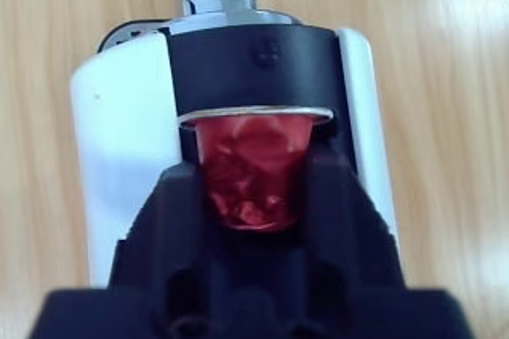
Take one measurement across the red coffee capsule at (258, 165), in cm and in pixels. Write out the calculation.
True size ≈ 3.0 cm
Endpoints: (258, 111), (258, 232)
Apparent size = 232 - 111 = 121 px
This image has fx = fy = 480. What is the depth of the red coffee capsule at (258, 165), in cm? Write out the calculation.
Depth = focal length × true size / apparent size = 480 × 3.0 / 121 = 11.9 cm
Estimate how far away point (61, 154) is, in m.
0.313
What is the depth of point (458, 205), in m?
0.397
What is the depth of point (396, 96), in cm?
38.5
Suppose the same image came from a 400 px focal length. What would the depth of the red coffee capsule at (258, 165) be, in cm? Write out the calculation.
Depth = focal length × true size / apparent size = 400 × 3.0 / 121 = 9.9 cm
